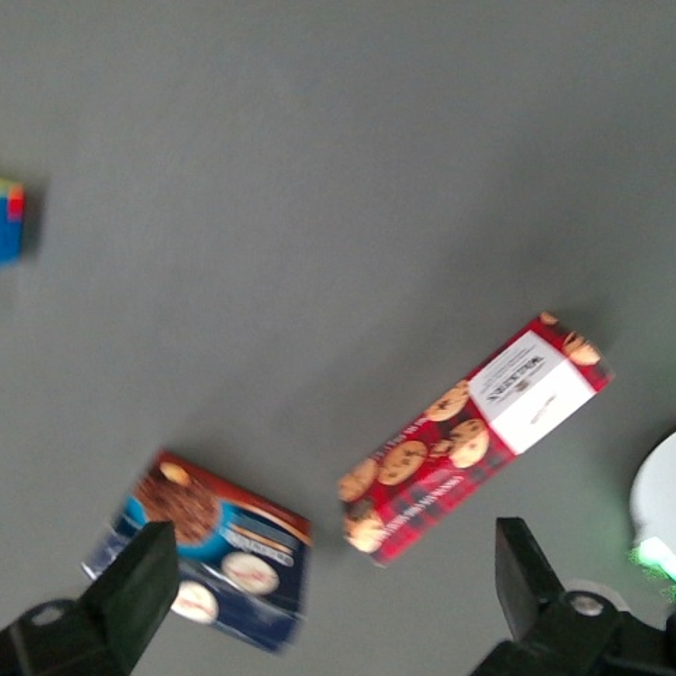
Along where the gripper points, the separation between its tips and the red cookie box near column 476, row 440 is 24 centimeters.
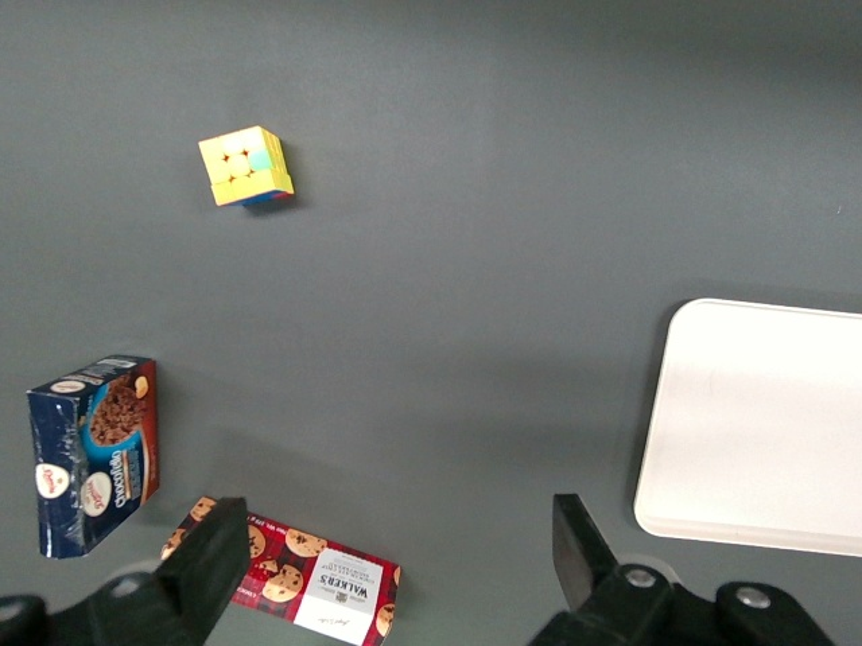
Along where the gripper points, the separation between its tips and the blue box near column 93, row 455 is 31 centimeters.
